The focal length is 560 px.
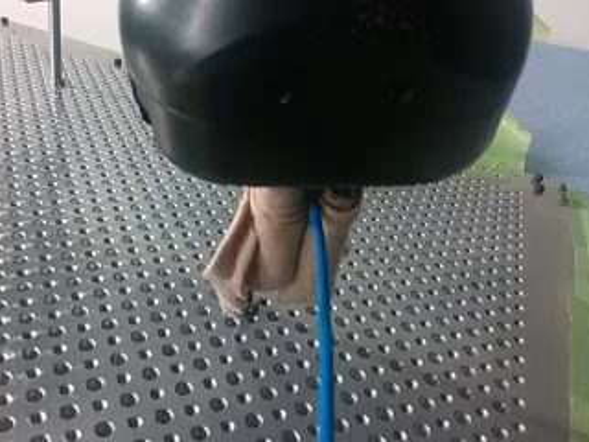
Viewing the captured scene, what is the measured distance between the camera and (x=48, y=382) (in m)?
0.272

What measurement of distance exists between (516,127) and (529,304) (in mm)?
330

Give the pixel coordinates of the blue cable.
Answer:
(323, 360)

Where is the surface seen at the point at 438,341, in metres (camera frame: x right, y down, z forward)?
(0.093, 0.078, 0.365)

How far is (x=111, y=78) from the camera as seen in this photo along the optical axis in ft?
2.207

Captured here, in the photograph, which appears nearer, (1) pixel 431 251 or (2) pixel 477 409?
(2) pixel 477 409

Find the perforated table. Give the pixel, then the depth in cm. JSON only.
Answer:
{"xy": [50, 277], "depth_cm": 34.0}

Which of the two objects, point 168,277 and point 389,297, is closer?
point 168,277

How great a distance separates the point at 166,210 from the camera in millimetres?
434

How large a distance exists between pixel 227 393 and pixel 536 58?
899 mm

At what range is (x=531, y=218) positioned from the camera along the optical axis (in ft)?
1.813

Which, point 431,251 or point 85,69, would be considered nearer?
point 431,251

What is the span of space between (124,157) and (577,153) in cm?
56.9

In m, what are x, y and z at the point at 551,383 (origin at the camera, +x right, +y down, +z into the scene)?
(0.156, 0.099, 0.348)

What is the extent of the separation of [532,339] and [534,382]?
0.043 meters

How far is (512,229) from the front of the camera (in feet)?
1.715

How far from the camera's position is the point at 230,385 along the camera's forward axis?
0.294m

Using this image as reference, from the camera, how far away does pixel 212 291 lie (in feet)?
1.183

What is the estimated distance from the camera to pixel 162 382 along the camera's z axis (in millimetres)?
287
